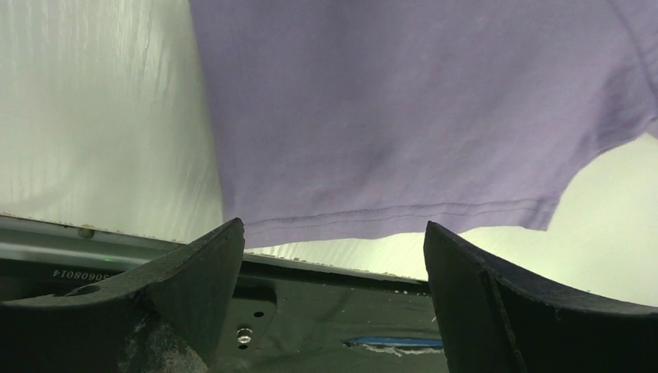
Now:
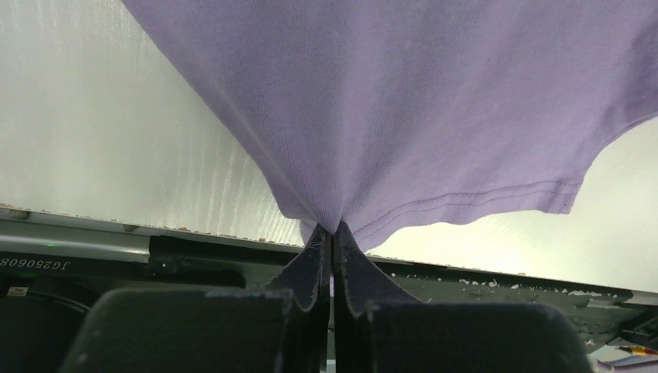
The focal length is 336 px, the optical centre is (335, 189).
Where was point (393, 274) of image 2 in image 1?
[405, 292]
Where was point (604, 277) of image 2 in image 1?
hidden
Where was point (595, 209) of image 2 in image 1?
[581, 234]
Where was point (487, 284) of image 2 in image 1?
hidden
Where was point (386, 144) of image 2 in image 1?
[408, 177]
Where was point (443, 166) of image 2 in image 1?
[453, 196]
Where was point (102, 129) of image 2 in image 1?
[175, 161]
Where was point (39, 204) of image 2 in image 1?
[107, 224]
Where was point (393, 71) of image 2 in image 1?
[418, 119]
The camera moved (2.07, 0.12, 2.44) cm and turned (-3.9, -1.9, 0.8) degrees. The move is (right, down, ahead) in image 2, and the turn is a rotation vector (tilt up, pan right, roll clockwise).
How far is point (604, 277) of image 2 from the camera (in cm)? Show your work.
Match in image 1: hidden, so can't triangulate
Depth ~ 27.5 cm
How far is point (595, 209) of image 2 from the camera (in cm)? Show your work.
Match in image 1: (581, 234)
Lens distortion: small
Corrected for the turn = (581, 234) rotated by (3.9, 1.9, -0.8) degrees = (597, 208)
Shift in x = 597 - 595 = 2 px, too small to triangulate
Depth ~ 20.7 cm
